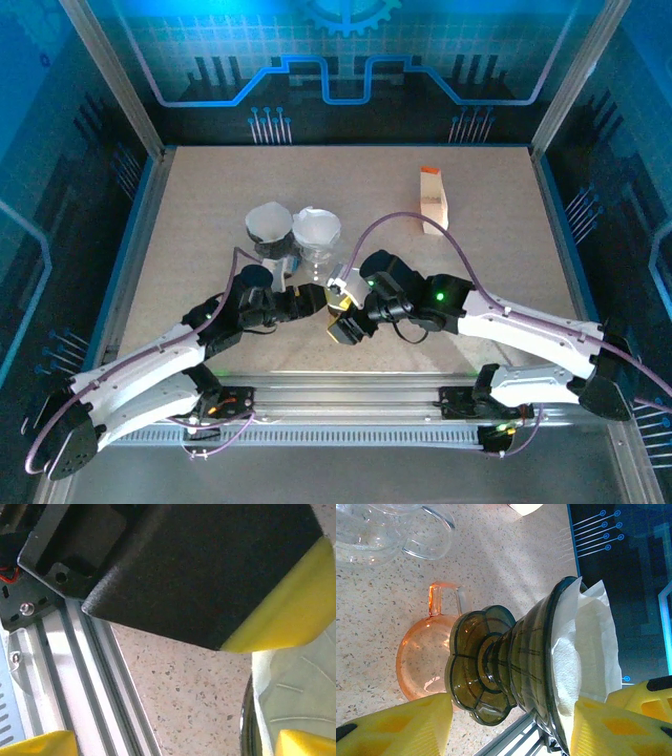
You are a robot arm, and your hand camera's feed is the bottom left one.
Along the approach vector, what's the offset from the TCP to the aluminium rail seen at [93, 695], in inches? 6.7 in.
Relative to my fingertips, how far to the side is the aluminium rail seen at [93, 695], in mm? 71 mm left.
